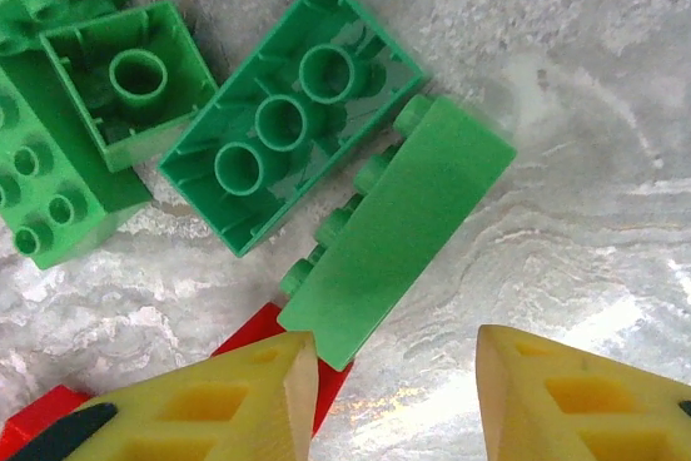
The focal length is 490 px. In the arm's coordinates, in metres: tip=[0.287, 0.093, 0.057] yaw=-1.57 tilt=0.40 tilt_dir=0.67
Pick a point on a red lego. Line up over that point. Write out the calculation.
Red lego: at (263, 326)
Going straight down, the gripper lands at: (436, 276)
Error right in the picture: about -0.046 m
Error up in the picture: about -0.014 m
Picture right, in the arm's axes = (cos(yaw), sin(yaw)) = (cos(-1.57), sin(-1.57)) = (0.001, -1.000)
Picture up, in the arm's axes = (-sin(yaw), cos(yaw)) = (1.000, 0.001)
Move = error right * picture right + error up * picture up = -0.046 * (0.001, -1.000) + (-0.014) * (1.000, 0.001) = (-0.014, 0.046) m
Target = tip + move = (0.287, 0.093) + (-0.014, 0.046) = (0.273, 0.139) m
Length of the move = sqrt((-0.014)^2 + 0.046^2) = 0.048 m
Lined up already (within 0.02 m)? 0.048 >= 0.02, so no
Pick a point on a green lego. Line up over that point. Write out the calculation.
Green lego: at (422, 186)
Going straight down, the gripper lands at: (436, 276)
Error right in the picture: about 0.003 m
Error up in the picture: about 0.030 m
Picture right, in the arm's axes = (cos(yaw), sin(yaw)) = (cos(-1.57), sin(-1.57)) = (0.001, -1.000)
Picture up, in the arm's axes = (-sin(yaw), cos(yaw)) = (1.000, 0.001)
Move = error right * picture right + error up * picture up = 0.003 * (0.001, -1.000) + 0.030 * (1.000, 0.001) = (0.030, -0.003) m
Target = tip + move = (0.287, 0.093) + (0.030, -0.003) = (0.317, 0.090) m
Length of the move = sqrt(0.030^2 + (-0.003)^2) = 0.030 m
Lined up already (within 0.02 m)? 0.030 >= 0.02, so no
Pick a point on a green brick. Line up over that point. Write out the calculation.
Green brick: at (130, 67)
Going straight down, the gripper lands at: (436, 276)
Error right in the picture: about -0.075 m
Error up in the picture: about 0.058 m
Picture right, in the arm's axes = (cos(yaw), sin(yaw)) = (cos(-1.57), sin(-1.57)) = (0.001, -1.000)
Picture up, in the arm's axes = (-sin(yaw), cos(yaw)) = (1.000, 0.001)
Move = error right * picture right + error up * picture up = -0.075 * (0.001, -1.000) + 0.058 * (1.000, 0.001) = (0.058, 0.075) m
Target = tip + move = (0.287, 0.093) + (0.058, 0.075) = (0.345, 0.168) m
Length of the move = sqrt(0.058^2 + 0.075^2) = 0.095 m
Lined up already (within 0.02 m)? 0.095 >= 0.02, so no
